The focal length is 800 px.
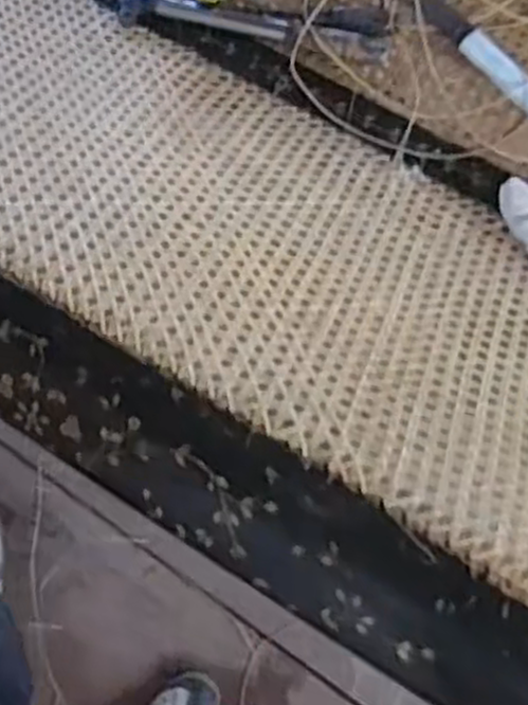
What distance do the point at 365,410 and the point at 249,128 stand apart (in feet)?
0.842

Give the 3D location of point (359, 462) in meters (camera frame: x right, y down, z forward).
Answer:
(0.052, 0.060, 0.494)

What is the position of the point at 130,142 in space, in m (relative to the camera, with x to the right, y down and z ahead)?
(-0.101, -0.160, 0.584)

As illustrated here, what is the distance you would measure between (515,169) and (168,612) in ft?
2.965

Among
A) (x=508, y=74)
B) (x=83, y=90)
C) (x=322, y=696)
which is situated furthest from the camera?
(x=322, y=696)

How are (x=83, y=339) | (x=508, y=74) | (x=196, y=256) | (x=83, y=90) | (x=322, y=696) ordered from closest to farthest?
(x=83, y=339)
(x=196, y=256)
(x=83, y=90)
(x=508, y=74)
(x=322, y=696)

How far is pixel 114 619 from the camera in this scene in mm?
1293

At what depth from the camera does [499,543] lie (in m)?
0.498

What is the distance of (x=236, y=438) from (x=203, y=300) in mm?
93

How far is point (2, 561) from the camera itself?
125.2cm

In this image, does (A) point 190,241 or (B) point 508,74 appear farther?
(B) point 508,74

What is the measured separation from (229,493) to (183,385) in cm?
6.6

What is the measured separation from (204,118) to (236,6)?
127 mm

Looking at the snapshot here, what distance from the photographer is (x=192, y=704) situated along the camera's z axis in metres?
1.246

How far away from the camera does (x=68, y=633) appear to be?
4.167 feet

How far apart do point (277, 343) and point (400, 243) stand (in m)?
0.159

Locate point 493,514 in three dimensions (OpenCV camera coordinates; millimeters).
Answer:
(127, 89, 507)

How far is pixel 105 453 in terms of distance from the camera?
1.588 ft

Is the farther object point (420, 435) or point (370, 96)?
point (370, 96)

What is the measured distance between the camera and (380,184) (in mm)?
656

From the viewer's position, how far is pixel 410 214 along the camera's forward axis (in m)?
0.648

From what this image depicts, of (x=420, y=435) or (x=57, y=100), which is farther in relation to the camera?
(x=57, y=100)

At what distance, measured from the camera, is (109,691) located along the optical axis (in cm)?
126.4
